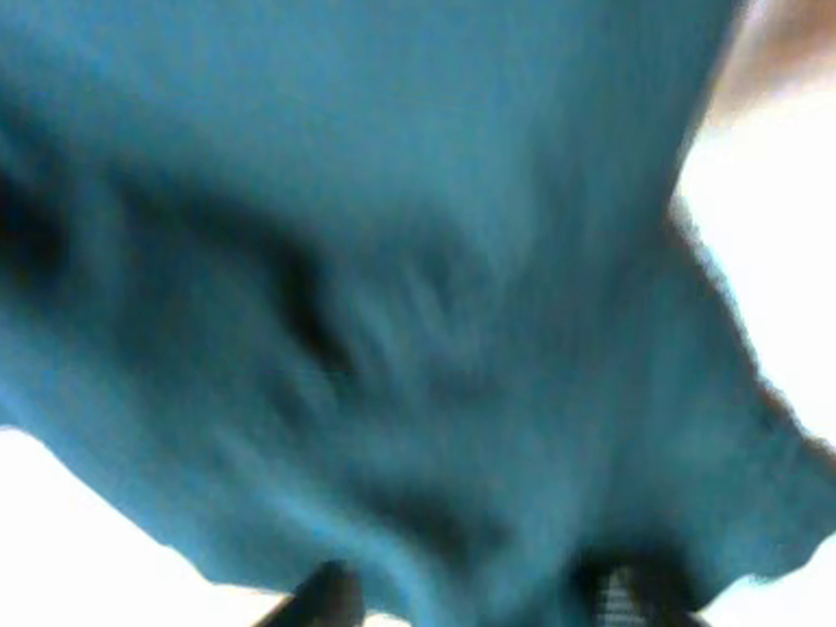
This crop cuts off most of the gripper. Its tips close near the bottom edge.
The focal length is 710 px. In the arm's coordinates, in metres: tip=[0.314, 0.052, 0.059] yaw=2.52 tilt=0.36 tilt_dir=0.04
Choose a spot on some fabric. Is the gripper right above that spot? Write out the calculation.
Fabric: pixel (234, 231)
Spot straight below the gripper: (565, 355)
Gap right in the image ≈ -0.068 m
Gap up in the image ≈ 0.016 m
Image right, in the arm's axes = (cos(yaw), sin(yaw)) = (cos(2.52), sin(2.52)) = (-0.813, 0.582)
Image up, in the arm's axes = (-sin(yaw), cos(yaw)) = (-0.582, -0.813)
Move = gap right * image right + gap up * image up = -0.068 * (-0.813, 0.582) + 0.016 * (-0.582, -0.813) = (0.046, -0.053) m
Target = tip + move = (0.314, 0.052) + (0.046, -0.053) = (0.360, -0.001) m
Length of the move = sqrt(0.046^2 + (-0.053)^2) = 0.070 m
Lined up (within 0.02 m)? 0.070 >= 0.02, so no
